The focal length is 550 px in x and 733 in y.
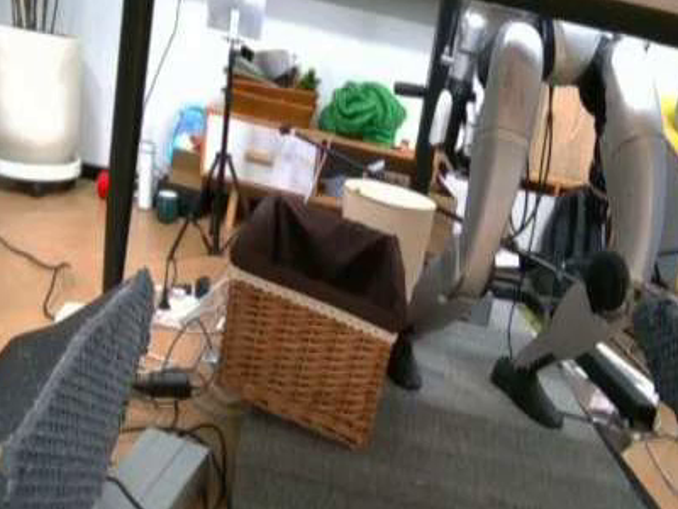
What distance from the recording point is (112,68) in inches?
99.87

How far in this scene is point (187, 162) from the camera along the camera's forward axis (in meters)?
2.34

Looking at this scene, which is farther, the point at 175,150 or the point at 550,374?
the point at 175,150

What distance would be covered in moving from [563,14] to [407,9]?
1665 millimetres

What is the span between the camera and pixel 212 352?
144.5 cm

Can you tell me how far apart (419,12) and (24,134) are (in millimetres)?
1716

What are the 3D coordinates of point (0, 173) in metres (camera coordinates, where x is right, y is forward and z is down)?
(-1.341, 2.151, -0.241)

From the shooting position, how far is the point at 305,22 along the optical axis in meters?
2.51

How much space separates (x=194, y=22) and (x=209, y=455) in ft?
6.17

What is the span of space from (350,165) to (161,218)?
2.641ft

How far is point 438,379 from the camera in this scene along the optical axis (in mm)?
1297

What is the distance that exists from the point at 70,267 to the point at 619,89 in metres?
1.55

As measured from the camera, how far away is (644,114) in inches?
40.66

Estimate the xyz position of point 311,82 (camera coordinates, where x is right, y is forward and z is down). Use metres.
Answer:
(-0.115, 2.302, -0.539)

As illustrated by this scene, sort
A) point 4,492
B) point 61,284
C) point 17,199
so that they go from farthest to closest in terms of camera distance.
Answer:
1. point 17,199
2. point 61,284
3. point 4,492

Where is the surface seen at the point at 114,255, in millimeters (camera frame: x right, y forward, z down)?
(-413, 1002, 0)

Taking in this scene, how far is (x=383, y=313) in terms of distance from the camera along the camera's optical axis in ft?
3.11

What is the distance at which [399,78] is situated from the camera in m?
2.56

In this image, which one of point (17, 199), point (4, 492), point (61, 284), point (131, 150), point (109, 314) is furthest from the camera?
point (17, 199)

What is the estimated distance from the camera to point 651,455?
4.823 feet

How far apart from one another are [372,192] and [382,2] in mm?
1330

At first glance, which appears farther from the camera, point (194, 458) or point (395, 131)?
point (395, 131)

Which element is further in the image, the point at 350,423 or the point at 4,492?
the point at 350,423
